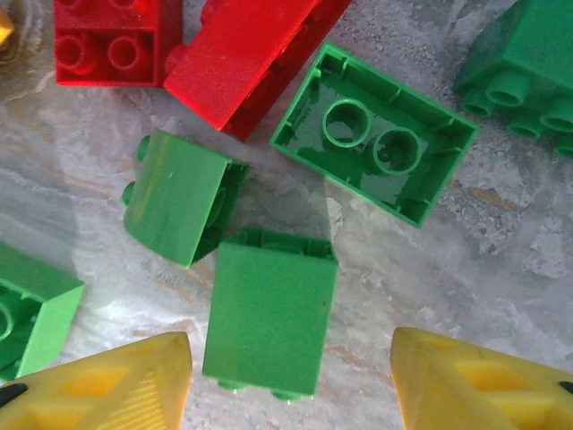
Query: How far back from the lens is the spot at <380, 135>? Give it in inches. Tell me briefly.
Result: 3.8 in, roughly.
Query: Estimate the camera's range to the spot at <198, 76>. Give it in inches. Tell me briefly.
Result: About 3.4 in from the camera.
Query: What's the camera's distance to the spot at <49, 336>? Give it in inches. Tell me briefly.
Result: Roughly 4.5 in.
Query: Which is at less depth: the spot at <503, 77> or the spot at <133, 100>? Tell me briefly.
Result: The spot at <503, 77> is nearer the lens.
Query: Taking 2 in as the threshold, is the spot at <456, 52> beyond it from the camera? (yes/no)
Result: Yes
